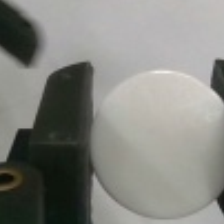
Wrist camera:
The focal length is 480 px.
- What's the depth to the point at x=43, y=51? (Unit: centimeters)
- 34.1 centimetres
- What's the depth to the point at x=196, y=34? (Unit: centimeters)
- 32.7 centimetres
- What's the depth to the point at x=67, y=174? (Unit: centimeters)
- 7.6 centimetres
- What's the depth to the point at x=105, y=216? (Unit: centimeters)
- 24.3 centimetres
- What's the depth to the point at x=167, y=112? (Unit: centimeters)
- 8.7 centimetres
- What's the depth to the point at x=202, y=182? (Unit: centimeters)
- 8.5 centimetres
